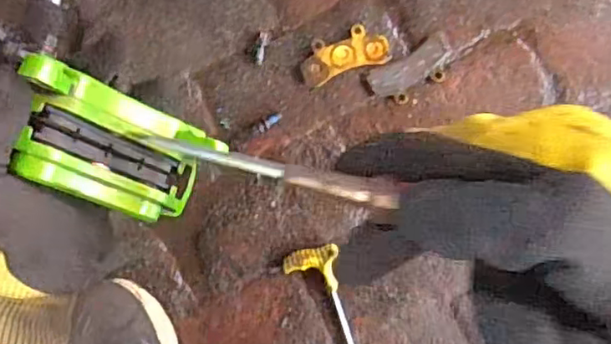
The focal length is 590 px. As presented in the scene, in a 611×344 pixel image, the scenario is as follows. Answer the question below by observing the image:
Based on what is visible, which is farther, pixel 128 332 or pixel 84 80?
pixel 128 332

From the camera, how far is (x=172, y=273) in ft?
1.957

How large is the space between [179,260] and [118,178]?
267mm

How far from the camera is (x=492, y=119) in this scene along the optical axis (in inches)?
9.09

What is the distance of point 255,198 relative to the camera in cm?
58.6

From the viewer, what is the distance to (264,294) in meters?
0.591

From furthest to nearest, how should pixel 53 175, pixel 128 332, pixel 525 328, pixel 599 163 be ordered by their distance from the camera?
pixel 128 332
pixel 53 175
pixel 525 328
pixel 599 163

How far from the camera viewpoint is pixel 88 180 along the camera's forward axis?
33.4 cm

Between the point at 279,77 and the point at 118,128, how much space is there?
256 mm

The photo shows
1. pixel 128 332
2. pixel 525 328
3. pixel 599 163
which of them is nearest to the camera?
pixel 599 163

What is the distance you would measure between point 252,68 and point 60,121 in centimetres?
27.7

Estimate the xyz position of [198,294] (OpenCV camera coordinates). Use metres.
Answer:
(-0.108, 0.123, 0.597)

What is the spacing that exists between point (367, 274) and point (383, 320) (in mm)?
48

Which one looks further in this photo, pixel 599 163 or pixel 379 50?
pixel 379 50

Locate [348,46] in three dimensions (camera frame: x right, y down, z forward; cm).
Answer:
(4.1, -12.0, 56.6)

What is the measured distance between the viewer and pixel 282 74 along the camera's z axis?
0.573 metres

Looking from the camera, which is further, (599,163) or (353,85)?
(353,85)

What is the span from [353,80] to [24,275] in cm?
35.0

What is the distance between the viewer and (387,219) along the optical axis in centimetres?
24.8

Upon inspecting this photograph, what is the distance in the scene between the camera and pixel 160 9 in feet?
1.909

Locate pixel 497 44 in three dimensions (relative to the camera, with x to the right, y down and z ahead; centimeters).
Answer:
(18.2, -12.1, 56.6)

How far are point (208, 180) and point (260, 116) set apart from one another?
83 mm

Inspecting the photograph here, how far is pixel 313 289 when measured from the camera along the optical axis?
58.5cm
